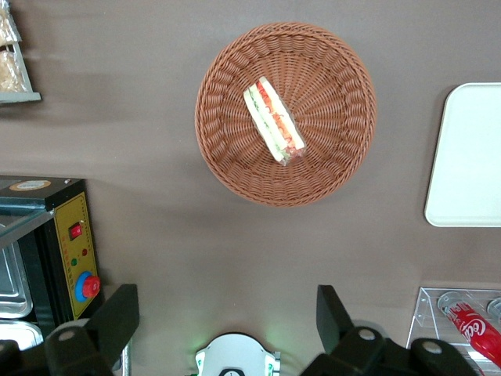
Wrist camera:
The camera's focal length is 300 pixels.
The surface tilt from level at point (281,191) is 55°.
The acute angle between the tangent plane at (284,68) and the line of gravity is 87°.
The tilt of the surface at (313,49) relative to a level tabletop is 64°.
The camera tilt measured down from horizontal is 72°.
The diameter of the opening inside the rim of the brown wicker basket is 11 in.
